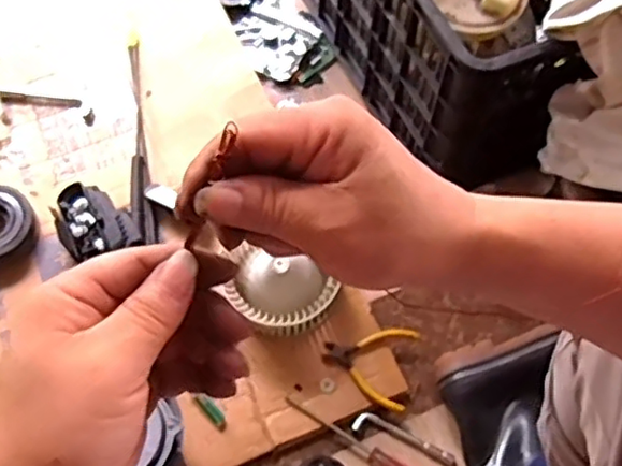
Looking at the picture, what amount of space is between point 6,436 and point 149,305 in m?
0.07

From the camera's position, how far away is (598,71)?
713 millimetres

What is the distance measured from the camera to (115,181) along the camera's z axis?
933 millimetres

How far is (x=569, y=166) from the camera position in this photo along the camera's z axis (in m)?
0.77

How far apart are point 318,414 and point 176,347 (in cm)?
51.8

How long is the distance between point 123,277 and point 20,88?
2.777 ft

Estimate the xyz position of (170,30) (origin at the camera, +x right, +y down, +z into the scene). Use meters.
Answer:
(-0.212, -0.305, 1.046)

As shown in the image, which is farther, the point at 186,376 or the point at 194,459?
the point at 194,459

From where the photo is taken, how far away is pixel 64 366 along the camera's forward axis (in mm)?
247

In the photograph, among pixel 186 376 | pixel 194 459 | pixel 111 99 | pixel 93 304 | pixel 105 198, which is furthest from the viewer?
pixel 111 99

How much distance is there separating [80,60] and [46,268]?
1.136 feet

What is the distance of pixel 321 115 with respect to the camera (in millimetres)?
282

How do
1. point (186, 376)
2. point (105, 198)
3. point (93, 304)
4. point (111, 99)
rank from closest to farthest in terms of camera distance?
point (93, 304) → point (186, 376) → point (105, 198) → point (111, 99)

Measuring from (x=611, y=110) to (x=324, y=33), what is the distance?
1.547 ft

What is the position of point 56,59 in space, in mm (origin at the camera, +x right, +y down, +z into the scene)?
(-383, -261, 1038)

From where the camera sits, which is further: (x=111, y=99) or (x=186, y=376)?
(x=111, y=99)

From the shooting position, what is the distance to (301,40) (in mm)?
1046

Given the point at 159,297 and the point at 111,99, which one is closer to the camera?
the point at 159,297

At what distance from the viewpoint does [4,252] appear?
0.88 m

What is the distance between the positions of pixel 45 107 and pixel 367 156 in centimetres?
84.7

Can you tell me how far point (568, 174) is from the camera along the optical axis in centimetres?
77.4

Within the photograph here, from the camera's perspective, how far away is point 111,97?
100.9 cm

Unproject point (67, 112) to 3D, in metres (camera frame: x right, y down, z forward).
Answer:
(-0.355, -0.176, 1.003)
